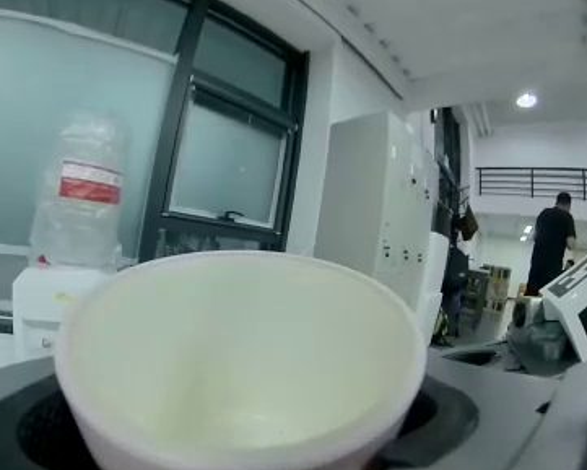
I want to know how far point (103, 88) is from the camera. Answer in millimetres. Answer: 897mm or so.
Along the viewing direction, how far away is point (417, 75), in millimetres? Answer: Estimated at 2327mm.
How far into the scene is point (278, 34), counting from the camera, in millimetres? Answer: Looks like 1617mm.
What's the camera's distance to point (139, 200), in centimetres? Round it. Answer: 112cm, roughly.
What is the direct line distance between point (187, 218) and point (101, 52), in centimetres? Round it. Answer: The distance is about 104cm.
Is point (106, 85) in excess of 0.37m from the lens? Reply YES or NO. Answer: YES
